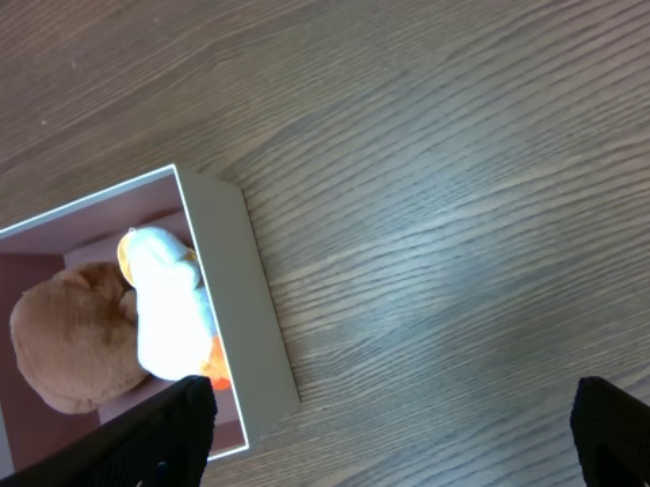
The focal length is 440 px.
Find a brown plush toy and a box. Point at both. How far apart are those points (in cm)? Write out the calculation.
Brown plush toy: at (75, 311), depth ≈ 31.7 cm
Box: at (3, 263), depth ≈ 35.0 cm
Offset in the image plane ≈ 8.8 cm
Depth offset = 35.0 - 31.7 = 3.3 cm
Straight-line distance = sqrt(offset in the image plane^2 + depth offset^2) = sqrt(8.8^2 + 3.3^2) = 9.4 cm
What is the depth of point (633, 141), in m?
0.332
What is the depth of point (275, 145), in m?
0.381
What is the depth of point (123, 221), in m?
0.372
